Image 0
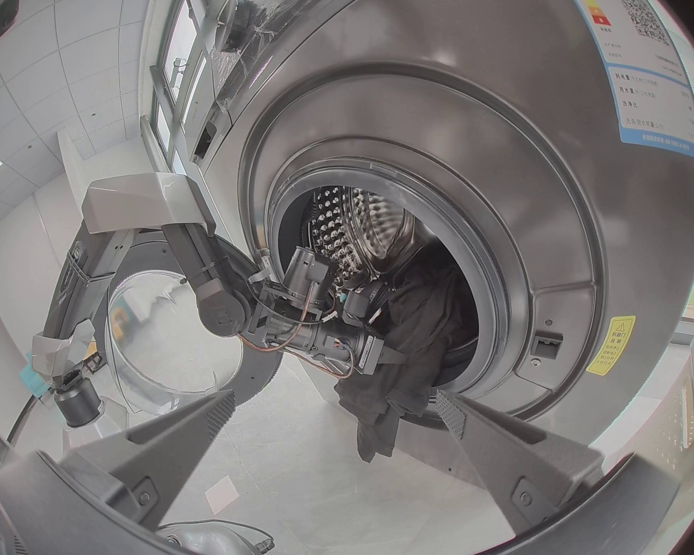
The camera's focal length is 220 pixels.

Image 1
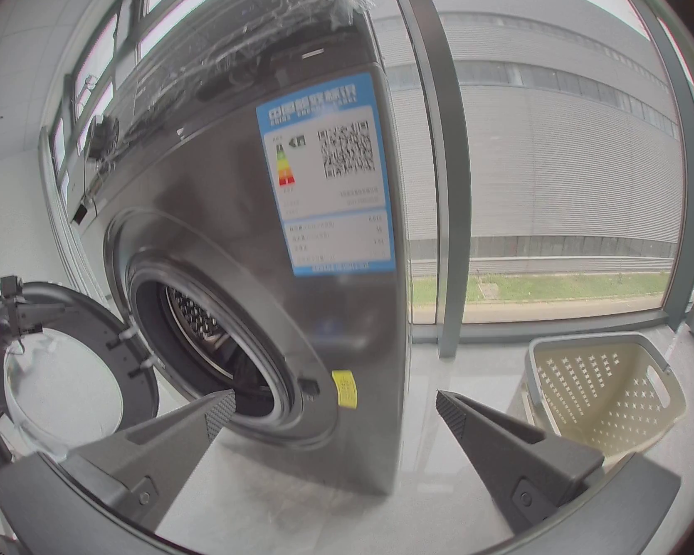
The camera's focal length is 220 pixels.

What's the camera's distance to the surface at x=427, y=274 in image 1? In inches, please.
30.7
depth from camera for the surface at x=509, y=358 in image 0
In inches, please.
6.0
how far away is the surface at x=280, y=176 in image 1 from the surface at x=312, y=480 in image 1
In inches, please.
24.0
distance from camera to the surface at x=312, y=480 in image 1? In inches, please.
15.2
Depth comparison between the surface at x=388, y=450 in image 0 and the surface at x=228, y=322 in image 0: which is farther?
surface at x=388, y=450 in image 0
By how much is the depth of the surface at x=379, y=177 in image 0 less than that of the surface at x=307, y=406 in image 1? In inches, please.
2.9
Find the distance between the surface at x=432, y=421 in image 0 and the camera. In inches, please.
11.1
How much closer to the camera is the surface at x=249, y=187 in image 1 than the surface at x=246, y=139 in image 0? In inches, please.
3.3
